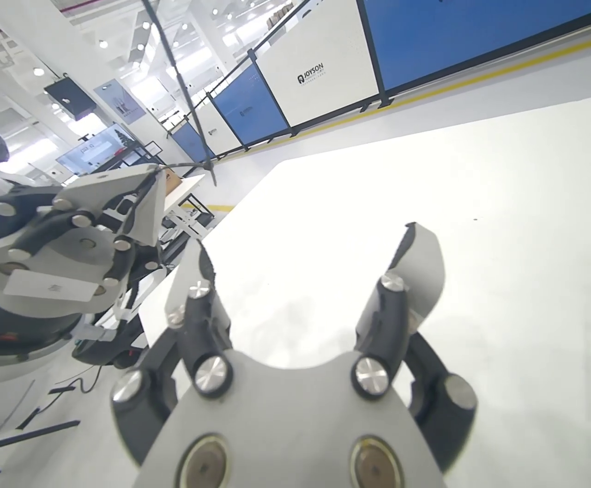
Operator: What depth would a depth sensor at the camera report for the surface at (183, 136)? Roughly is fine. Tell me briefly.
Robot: Maybe 4.0 m.
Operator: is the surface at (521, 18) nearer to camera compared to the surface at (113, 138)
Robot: yes
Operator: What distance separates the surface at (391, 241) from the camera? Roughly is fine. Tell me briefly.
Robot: Maybe 0.3 m.
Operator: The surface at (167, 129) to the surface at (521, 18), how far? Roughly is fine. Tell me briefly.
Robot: It comes to 5.0 m.
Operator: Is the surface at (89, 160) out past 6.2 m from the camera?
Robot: no
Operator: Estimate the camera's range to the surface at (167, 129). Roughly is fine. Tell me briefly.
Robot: Roughly 4.0 m from the viewpoint.
